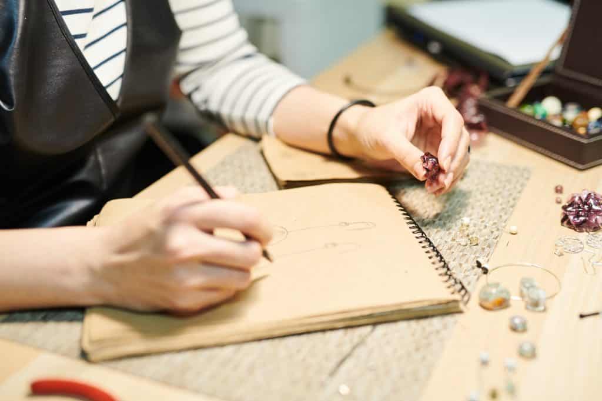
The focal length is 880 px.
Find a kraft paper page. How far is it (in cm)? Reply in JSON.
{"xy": [304, 277], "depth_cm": 58.5}
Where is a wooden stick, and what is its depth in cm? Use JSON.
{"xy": [532, 76], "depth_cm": 82.3}
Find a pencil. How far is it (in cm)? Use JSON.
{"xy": [181, 158], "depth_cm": 53.7}
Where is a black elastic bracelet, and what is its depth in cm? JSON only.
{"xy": [334, 123], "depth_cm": 74.8}
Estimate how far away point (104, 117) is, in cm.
70.9
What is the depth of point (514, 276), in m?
0.614
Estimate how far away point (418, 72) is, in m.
0.993
